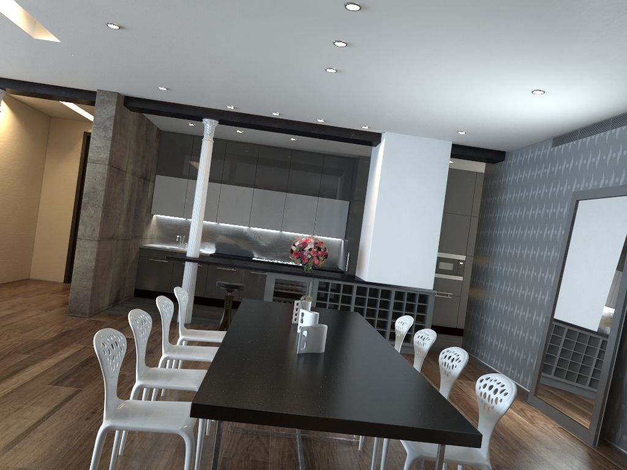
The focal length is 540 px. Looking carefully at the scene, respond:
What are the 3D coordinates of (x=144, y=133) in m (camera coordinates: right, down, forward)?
(-2.72, -1.63, 8.71)

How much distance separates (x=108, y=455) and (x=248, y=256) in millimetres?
7151

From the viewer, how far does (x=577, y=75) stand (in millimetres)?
4322

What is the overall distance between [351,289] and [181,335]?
3379mm

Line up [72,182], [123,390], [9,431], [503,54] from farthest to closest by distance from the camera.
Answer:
[72,182] → [123,390] → [503,54] → [9,431]

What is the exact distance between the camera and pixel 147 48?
5.10 metres

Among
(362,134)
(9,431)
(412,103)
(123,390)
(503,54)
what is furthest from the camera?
(362,134)

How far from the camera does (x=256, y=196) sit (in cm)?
996

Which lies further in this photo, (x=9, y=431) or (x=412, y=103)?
(x=412, y=103)

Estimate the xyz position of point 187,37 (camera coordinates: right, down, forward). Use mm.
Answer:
(-1078, -1688, 4628)

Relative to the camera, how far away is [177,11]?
4093mm

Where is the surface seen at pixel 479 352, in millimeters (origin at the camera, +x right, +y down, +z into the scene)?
(2388, 1691, 7830)

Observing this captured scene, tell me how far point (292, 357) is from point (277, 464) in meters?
0.77

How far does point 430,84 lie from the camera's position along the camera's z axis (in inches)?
198

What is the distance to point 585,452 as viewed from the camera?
4408 millimetres

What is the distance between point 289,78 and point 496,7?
2520 millimetres

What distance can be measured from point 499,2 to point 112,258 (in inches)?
252

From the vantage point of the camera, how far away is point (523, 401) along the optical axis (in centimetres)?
577

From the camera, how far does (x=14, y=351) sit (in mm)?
5138

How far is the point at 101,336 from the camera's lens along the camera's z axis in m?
2.69

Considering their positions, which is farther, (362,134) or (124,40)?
(362,134)

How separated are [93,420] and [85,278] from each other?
3791 millimetres

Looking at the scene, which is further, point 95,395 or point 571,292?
point 571,292
